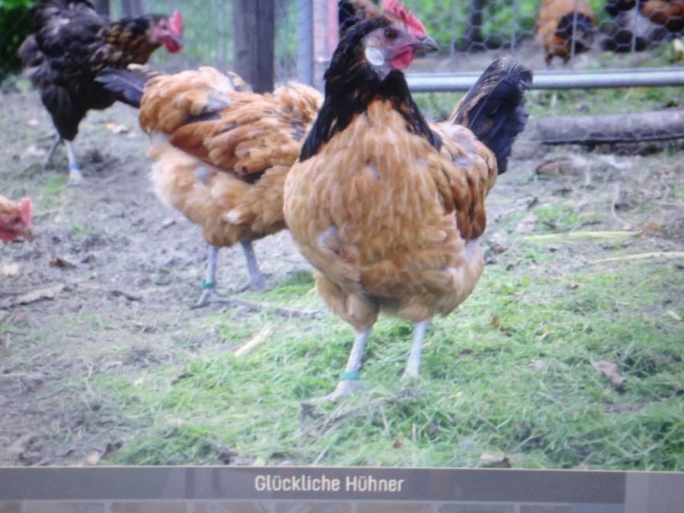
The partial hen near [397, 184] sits 1137 mm from the camera.
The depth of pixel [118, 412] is 1160 mm.
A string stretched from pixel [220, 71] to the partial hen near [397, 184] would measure 289 mm.
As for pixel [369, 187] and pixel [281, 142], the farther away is pixel [281, 142].
